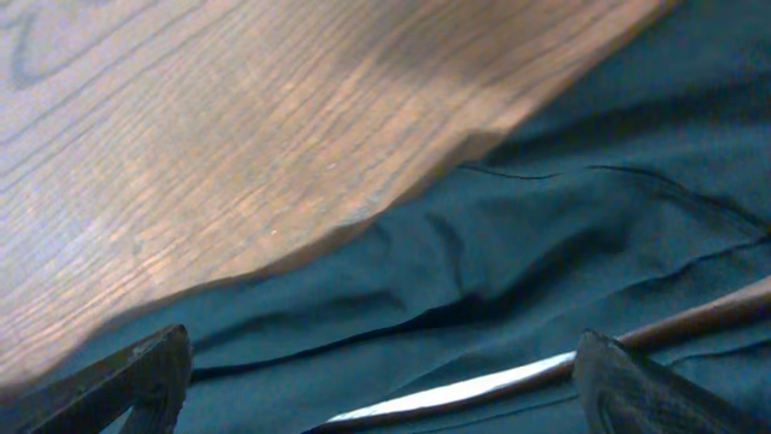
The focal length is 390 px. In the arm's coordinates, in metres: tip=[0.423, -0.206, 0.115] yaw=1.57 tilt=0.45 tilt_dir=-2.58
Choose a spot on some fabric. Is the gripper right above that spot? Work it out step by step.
Fabric: at (595, 229)
Where the gripper would land: (439, 266)
Error right in the image ≈ 0.078 m
Error up in the image ≈ 0.023 m
Image right, in the arm's axes = (cos(yaw), sin(yaw)) = (cos(1.57), sin(1.57)) = (0.001, 1.000)
Image up, in the arm's axes = (-sin(yaw), cos(yaw)) = (-1.000, 0.001)
Move = error right * image right + error up * image up = 0.078 * (0.001, 1.000) + 0.023 * (-1.000, 0.001) = (-0.023, 0.078) m
New position = tip + move = (0.423, -0.206) + (-0.023, 0.078) = (0.400, -0.128) m
Length of the move = sqrt((-0.023)^2 + 0.078^2) = 0.081 m
Lined up (within 0.02 m)? 0.081 >= 0.02, so no
